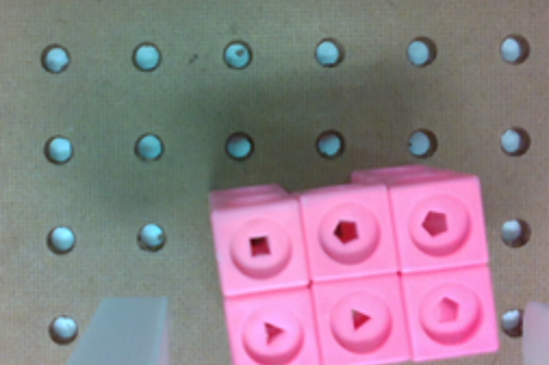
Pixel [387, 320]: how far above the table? ~3.9 centimeters
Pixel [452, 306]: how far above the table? ~3.6 centimeters
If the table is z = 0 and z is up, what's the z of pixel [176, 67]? ~0.0 centimeters
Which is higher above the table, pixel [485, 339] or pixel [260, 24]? pixel [485, 339]
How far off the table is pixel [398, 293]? ~4.0 centimeters
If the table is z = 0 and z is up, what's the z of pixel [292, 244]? ~4.0 centimeters
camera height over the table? ~18.5 centimeters
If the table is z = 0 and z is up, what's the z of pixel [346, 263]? ~4.0 centimeters
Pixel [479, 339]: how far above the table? ~4.0 centimeters
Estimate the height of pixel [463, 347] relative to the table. ~4.0 centimeters
